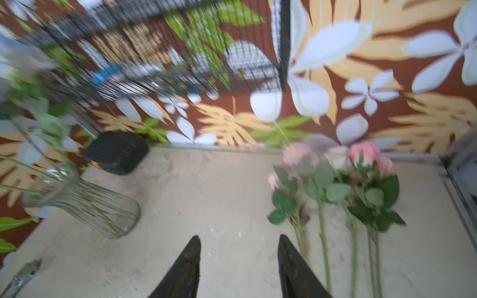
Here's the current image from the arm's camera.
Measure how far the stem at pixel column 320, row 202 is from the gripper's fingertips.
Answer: 36.1cm
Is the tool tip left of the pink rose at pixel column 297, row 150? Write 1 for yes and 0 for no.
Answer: 1
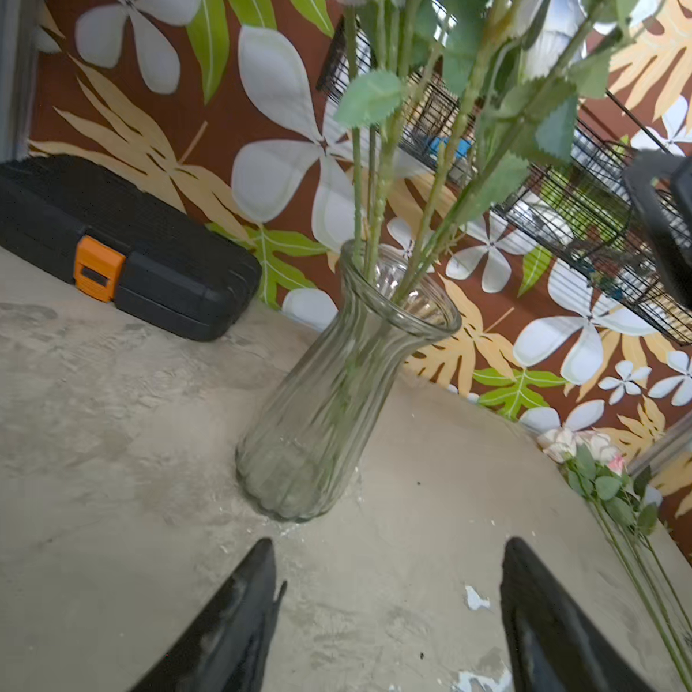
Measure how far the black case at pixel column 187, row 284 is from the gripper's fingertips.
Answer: 37.4cm
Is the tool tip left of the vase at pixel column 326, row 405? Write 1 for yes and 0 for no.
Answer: 0
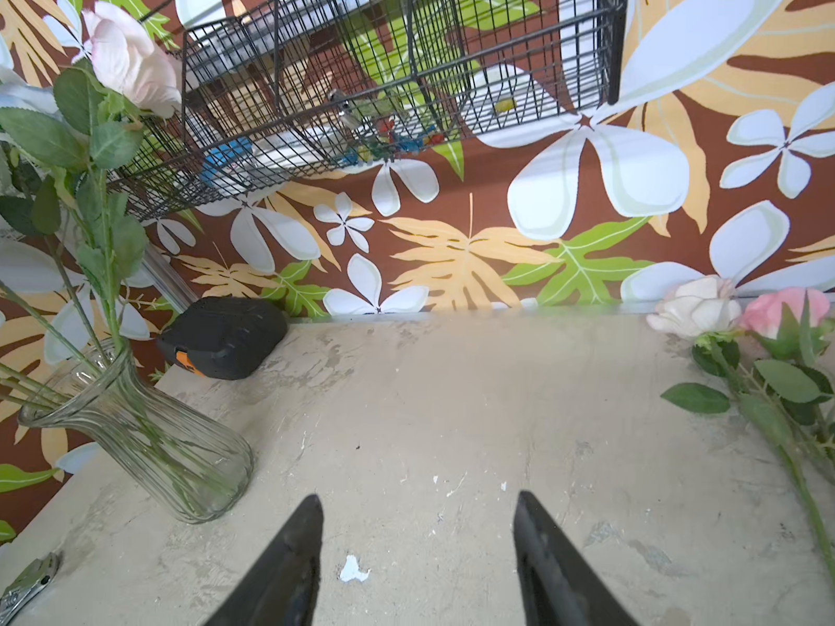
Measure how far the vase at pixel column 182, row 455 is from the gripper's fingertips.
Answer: 40.5cm
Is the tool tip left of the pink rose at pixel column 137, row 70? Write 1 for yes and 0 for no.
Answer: 0
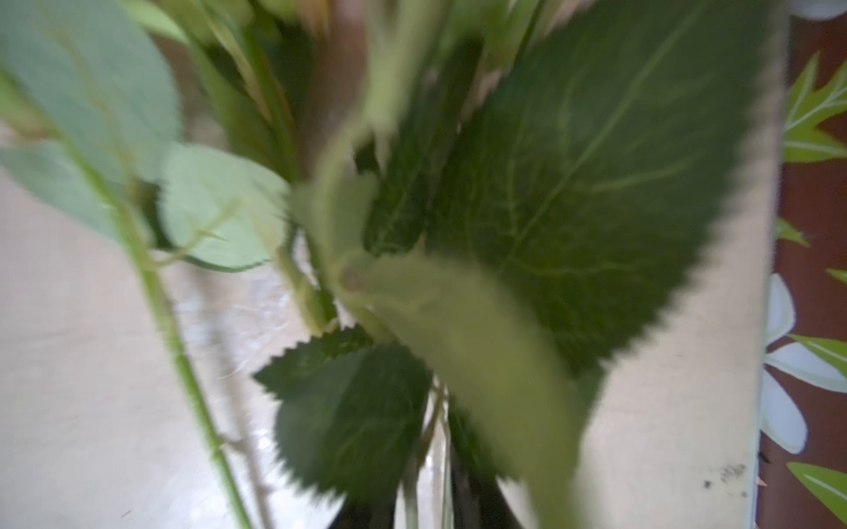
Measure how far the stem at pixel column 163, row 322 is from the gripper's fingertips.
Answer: 10.4cm
